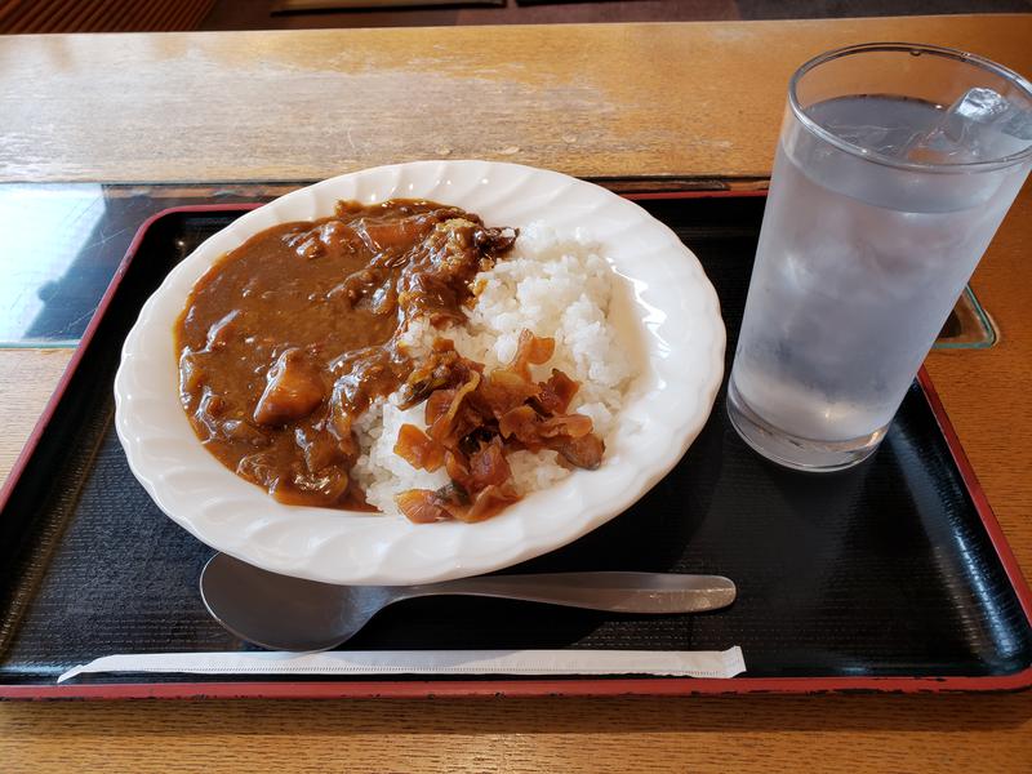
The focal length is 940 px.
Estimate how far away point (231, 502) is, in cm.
32.7
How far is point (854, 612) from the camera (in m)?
0.32
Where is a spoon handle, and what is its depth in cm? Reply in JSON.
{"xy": [597, 591], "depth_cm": 31.4}
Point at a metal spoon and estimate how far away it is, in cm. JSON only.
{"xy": [355, 604], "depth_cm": 31.4}
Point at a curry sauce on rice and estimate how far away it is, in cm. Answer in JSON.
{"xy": [404, 359], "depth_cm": 38.2}
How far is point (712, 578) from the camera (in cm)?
31.9
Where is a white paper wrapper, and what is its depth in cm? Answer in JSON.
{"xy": [434, 661], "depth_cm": 30.1}
